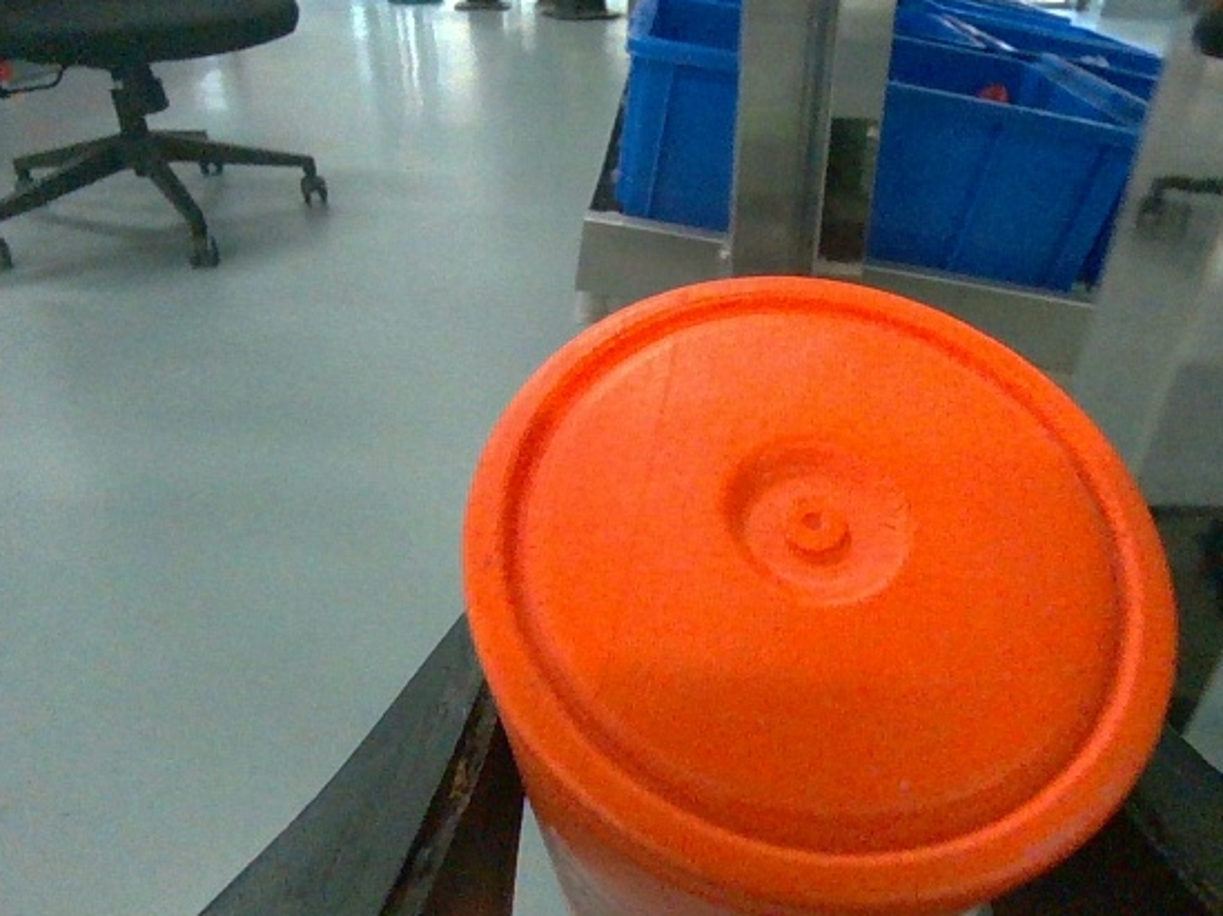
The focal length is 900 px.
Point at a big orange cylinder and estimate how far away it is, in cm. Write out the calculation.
Location: (820, 611)
Edge pixels: (468, 598), (1170, 598)
Span in the image = 1170 - 468 = 702 px
True span ≈ 5.1 cm
Depth = focal length · true span / span in the image = 900 · 5.1 / 702 = 6.5 cm
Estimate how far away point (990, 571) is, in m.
0.065
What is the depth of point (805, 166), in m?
0.709
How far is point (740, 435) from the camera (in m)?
0.067
